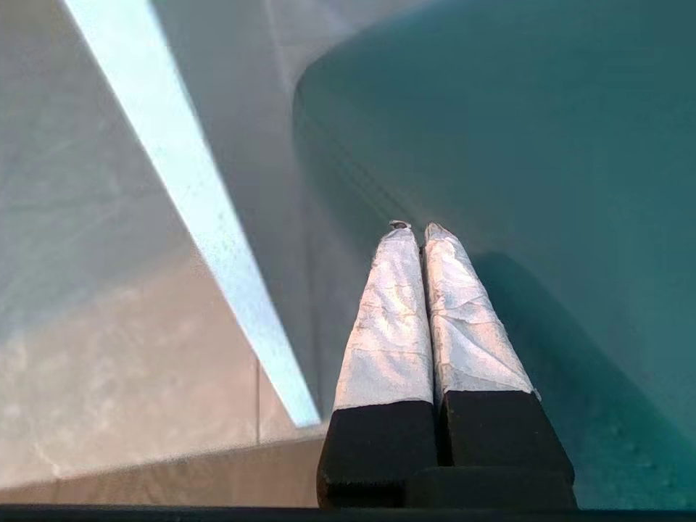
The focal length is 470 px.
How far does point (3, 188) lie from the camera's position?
1.175 m

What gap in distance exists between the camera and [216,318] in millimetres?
887

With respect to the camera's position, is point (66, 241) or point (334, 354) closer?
point (334, 354)

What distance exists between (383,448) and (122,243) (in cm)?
107.5

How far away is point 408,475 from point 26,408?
94.4 centimetres

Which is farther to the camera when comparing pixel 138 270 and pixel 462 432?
pixel 138 270

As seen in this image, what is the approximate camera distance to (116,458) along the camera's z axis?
740mm

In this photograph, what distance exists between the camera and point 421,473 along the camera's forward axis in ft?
0.208

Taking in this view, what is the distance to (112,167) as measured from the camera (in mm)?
1193

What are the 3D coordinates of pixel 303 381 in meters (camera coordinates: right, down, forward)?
(-0.057, 0.162, 0.631)

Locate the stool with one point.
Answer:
[600, 217]

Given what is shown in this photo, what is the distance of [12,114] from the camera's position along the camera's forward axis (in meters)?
1.380

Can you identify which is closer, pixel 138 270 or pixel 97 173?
pixel 138 270

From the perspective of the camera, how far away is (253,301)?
0.487 meters

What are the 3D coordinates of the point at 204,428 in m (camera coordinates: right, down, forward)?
(-0.225, 0.266, 0.756)

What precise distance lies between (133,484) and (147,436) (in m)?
0.071

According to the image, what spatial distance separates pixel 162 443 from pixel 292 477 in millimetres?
218

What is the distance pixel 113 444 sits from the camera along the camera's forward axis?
0.753 metres
